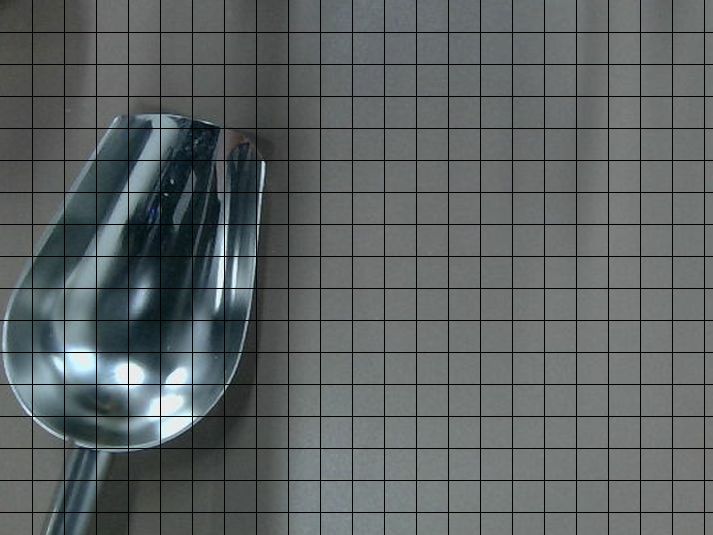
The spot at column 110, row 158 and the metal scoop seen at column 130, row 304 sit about 6.5 centimeters from each other.
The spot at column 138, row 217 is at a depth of 26.2 centimeters.
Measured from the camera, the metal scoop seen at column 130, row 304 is 25.8 centimeters away.
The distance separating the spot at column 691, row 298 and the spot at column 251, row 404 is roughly 21.6 centimeters.
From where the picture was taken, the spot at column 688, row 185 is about 29.0 centimeters away.
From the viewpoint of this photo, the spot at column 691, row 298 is 29.3 centimeters away.
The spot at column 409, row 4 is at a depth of 28.6 centimeters.
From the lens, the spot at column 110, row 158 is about 26.7 centimeters away.
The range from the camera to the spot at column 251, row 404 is 29.4 centimeters.
